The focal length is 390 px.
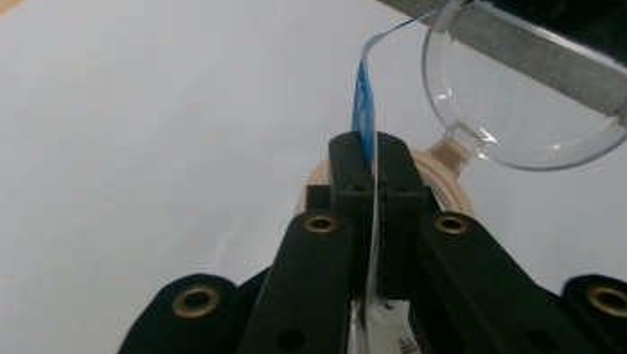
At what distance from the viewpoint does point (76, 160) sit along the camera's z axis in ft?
0.837

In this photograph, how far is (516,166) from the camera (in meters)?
0.155

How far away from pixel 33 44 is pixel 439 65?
0.289 meters

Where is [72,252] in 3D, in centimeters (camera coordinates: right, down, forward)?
(-13.7, 4.3, 23.1)

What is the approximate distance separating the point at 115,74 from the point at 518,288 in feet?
0.985

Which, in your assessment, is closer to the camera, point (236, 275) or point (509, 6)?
point (509, 6)

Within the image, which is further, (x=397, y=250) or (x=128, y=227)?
(x=128, y=227)

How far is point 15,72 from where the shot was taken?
0.909 feet

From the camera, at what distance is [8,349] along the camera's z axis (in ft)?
0.680

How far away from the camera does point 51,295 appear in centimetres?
22.0

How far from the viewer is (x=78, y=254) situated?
0.231m

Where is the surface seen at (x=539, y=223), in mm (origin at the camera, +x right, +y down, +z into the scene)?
(169, 35, 280)

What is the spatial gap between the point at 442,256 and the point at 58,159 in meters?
0.262

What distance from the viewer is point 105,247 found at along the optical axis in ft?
0.770

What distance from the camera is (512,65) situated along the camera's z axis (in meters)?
0.150

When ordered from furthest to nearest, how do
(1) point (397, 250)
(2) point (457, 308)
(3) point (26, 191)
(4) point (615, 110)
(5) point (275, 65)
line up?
(5) point (275, 65)
(3) point (26, 191)
(4) point (615, 110)
(1) point (397, 250)
(2) point (457, 308)

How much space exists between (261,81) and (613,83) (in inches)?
8.99
